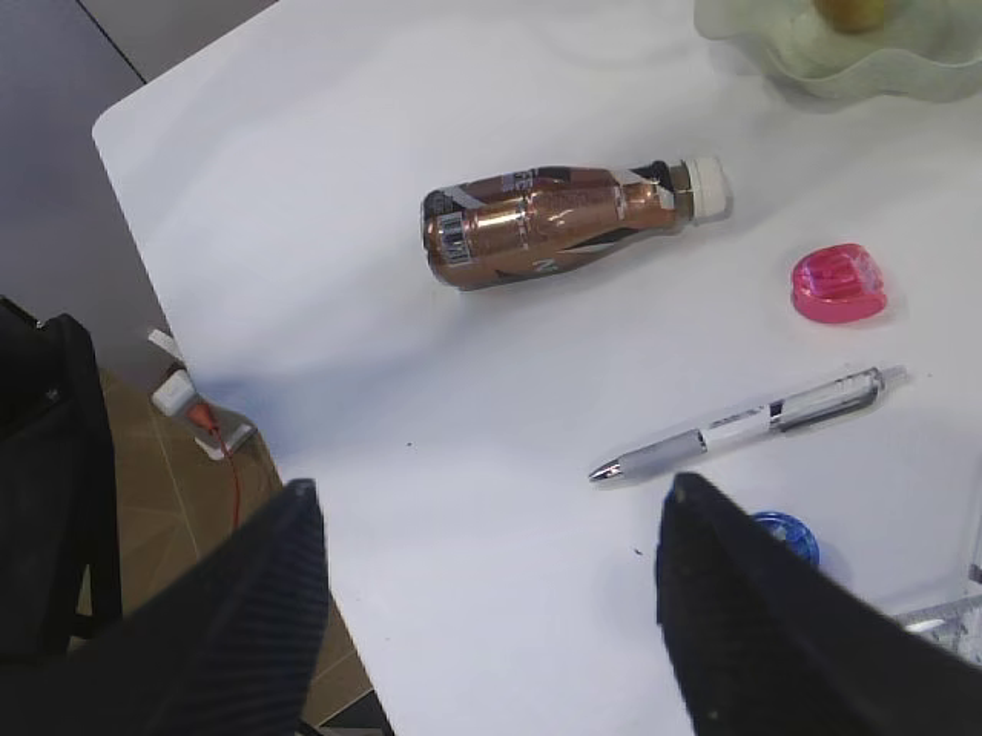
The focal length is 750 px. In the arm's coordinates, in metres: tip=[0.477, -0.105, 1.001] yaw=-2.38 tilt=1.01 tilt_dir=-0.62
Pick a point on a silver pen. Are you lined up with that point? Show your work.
Silver pen: pixel (853, 391)
Spot straight below the gripper: (646, 681)
Error right in the picture ≈ 0.108 m
Error up in the picture ≈ 0.113 m
Picture right, in the arm's axes = (cos(yaw), sin(yaw)) = (cos(-2.38), sin(-2.38)) = (-0.724, -0.690)
Picture up, in the arm's axes = (-sin(yaw), cos(yaw)) = (0.690, -0.724)
Move = error right × picture right + error up × picture up = 0.108 × (-0.724, -0.690) + 0.113 × (0.690, -0.724) = (0.000, -0.156) m
Goal = tip + move = (0.477, -0.105) + (0.000, -0.156) = (0.477, -0.261) m
Length of the move = √(0.000² + (-0.156)²) = 0.156 m
Lined up (within 0.02 m)? 0.156 ≥ 0.02, so no
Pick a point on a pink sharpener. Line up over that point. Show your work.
Pink sharpener: pixel (837, 282)
Spot straight below the gripper: (646, 681)
Error right in the picture ≈ 0.114 m
Error up in the picture ≈ 0.169 m
Picture right, in the arm's axes = (cos(yaw), sin(yaw)) = (cos(-2.38), sin(-2.38)) = (-0.724, -0.690)
Picture up, in the arm's axes = (-sin(yaw), cos(yaw)) = (0.690, -0.724)
Move = error right × picture right + error up × picture up = 0.114 × (-0.724, -0.690) + 0.169 × (0.690, -0.724) = (0.034, -0.201) m
Goal = tip + move = (0.477, -0.105) + (0.034, -0.201) = (0.511, -0.306) m
Length of the move = √(0.034² + (-0.201)²) = 0.204 m
Lined up already (within 0.02 m)? 0.204 ≥ 0.02, so no
